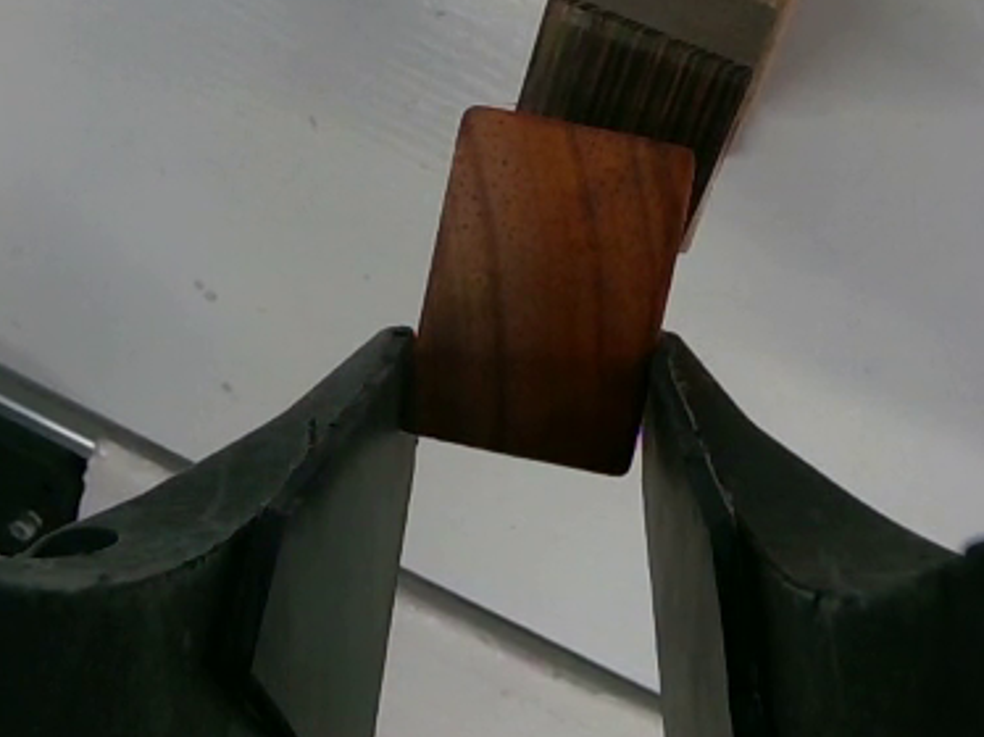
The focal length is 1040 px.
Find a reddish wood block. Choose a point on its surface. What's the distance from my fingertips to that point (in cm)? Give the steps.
Where the fingertips would meet: at (528, 354), depth ≈ 14.9 cm
Reddish wood block: at (564, 217), depth ≈ 12.8 cm
Ahead = object depth - fingertip depth = 12.8 - 14.9 = -2.1 cm
Right of the fingertips ≈ 0.5 cm
Down from the fingertips ≈ -2.0 cm
Distance = √(ahead² + right² + down²) = √((-2.1)² + 0.5² + (-2.0)²) = 2.9 cm
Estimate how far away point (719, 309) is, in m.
0.295
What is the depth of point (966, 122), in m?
0.251
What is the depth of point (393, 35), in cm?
28.3
